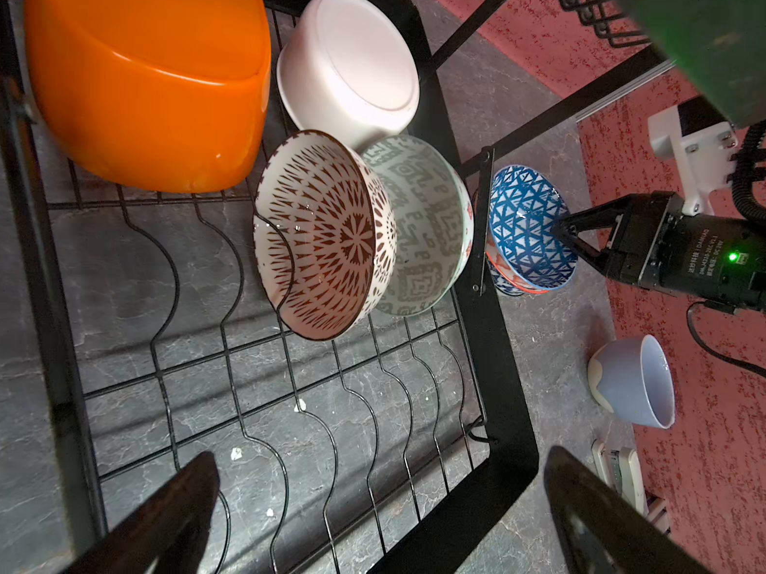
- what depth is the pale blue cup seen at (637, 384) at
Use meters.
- approx. 0.430 meters
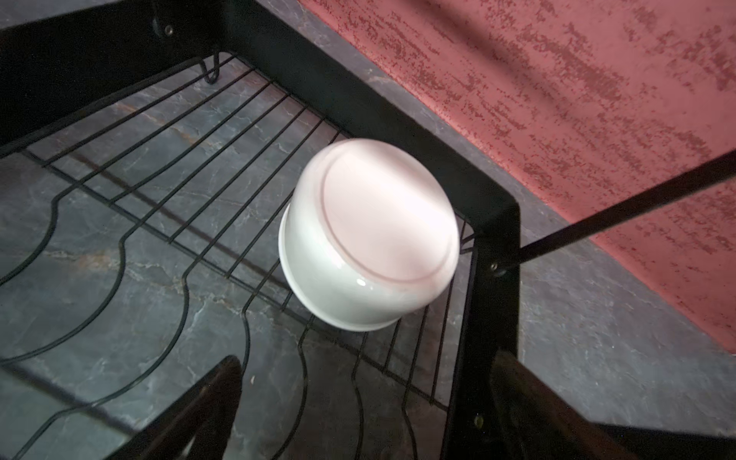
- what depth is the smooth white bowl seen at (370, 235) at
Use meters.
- approx. 0.131 meters
